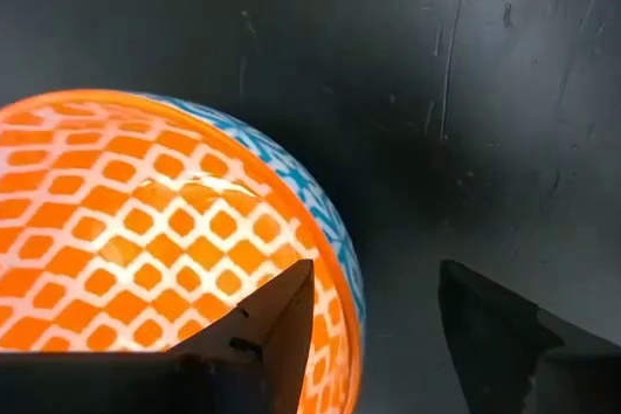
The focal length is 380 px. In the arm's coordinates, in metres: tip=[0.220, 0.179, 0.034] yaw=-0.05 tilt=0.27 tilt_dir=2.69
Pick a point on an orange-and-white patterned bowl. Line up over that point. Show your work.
Orange-and-white patterned bowl: pixel (139, 208)
Going straight down, the gripper lands at: (388, 234)
Offset right in the picture ≈ -0.099 m
Offset up in the picture ≈ 0.007 m
Picture right, in the arm's axes = (cos(yaw), sin(yaw)) = (cos(-0.05), sin(-0.05)) = (0.999, -0.050)
Picture up, in the arm's axes = (-sin(yaw), cos(yaw)) = (0.050, 0.999)
Move = offset right × picture right + offset up × picture up = -0.099 × (0.999, -0.050) + 0.007 × (0.050, 0.999) = (-0.099, 0.012) m
Goal = tip + move = (0.220, 0.179) + (-0.099, 0.012) = (0.121, 0.191) m
Length of the move = √((-0.099)² + 0.012²) = 0.100 m
Lined up to begin with (within 0.02 m)? 0.100 ≥ 0.02, so no
